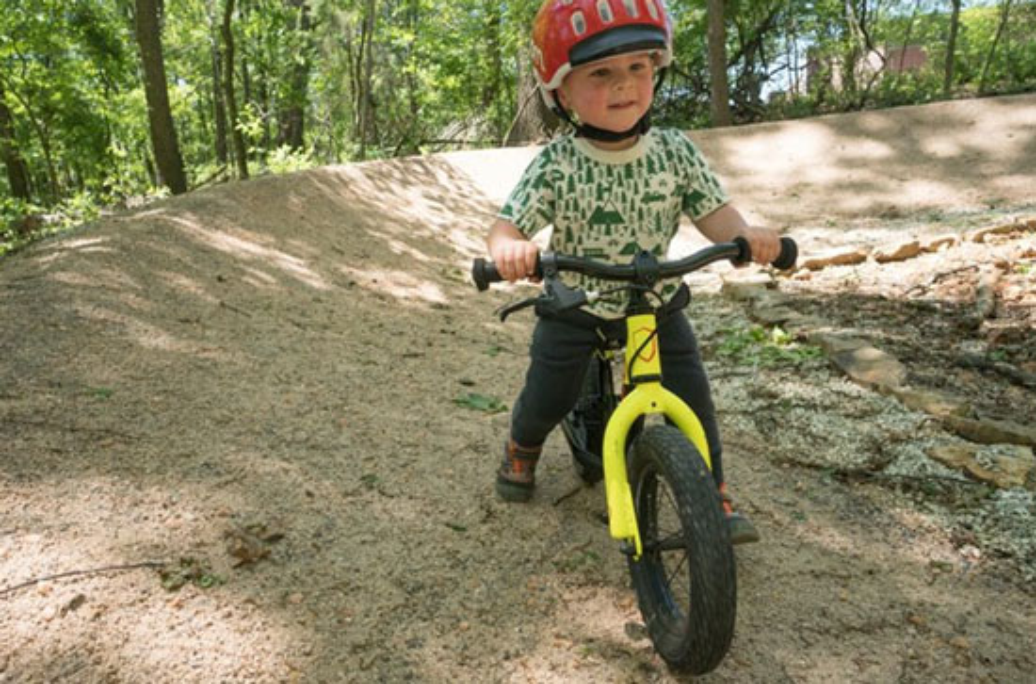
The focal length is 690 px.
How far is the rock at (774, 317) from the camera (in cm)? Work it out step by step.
Endpoints: (750, 317), (800, 315)
Actual span: about 37.4 cm
Apparent span = sqrt((800 - 750)^2 + (317 - 315)^2) = 50 px
Distance = focal length * actual span / apparent span = 690 * 37.4 / 50 = 516.1 cm
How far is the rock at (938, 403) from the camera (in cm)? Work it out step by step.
Endpoints: (894, 388), (970, 416)
Actual span: about 39.9 cm
Apparent span = sqrt((970 - 894)^2 + (416 - 388)^2) = 81 px
Distance = focal length * actual span / apparent span = 690 * 39.9 / 81 = 339.9 cm
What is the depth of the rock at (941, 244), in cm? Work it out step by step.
Endpoints: (922, 249), (957, 237)
Actual span: about 31.4 cm
Apparent span = sqrt((957 - 922)^2 + (249 - 237)^2) = 37 px
Distance = focal length * actual span / apparent span = 690 * 31.4 / 37 = 585.6 cm
